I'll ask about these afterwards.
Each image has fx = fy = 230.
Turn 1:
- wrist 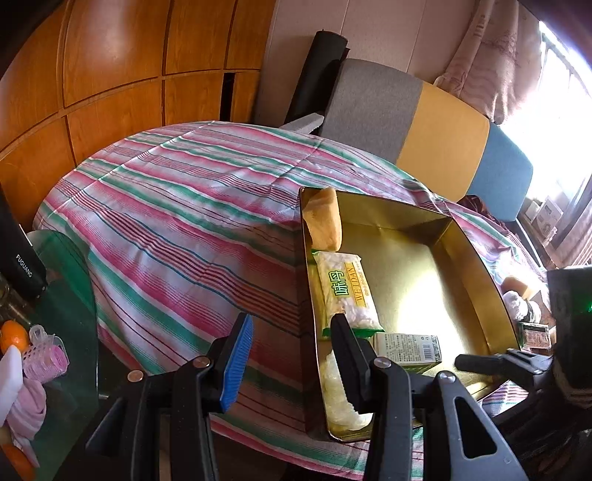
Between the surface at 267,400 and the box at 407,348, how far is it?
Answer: approx. 123 mm
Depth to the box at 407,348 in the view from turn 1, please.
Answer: approx. 161 mm
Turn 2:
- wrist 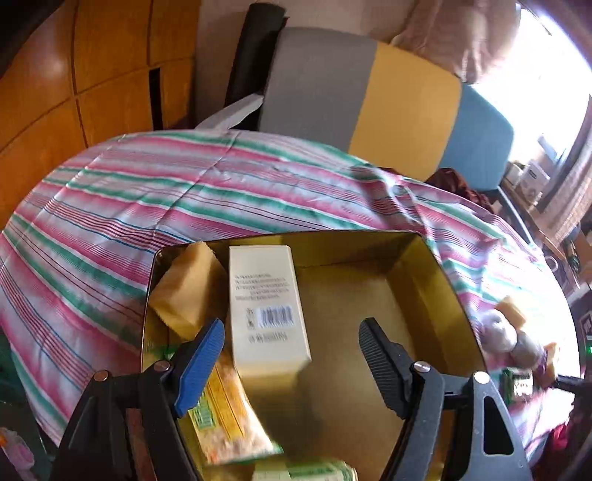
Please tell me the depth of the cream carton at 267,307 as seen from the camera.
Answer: approx. 152 mm
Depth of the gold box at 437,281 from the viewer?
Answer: approx. 202 mm
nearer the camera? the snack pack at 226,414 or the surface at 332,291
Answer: the snack pack at 226,414
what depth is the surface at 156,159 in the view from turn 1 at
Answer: approx. 374 mm
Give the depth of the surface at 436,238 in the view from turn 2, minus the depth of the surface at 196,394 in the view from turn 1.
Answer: 265 mm
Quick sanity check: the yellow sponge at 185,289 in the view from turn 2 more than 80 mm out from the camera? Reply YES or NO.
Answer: YES
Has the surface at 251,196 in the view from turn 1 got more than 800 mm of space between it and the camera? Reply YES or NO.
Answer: NO
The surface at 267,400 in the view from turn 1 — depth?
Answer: approx. 154 mm
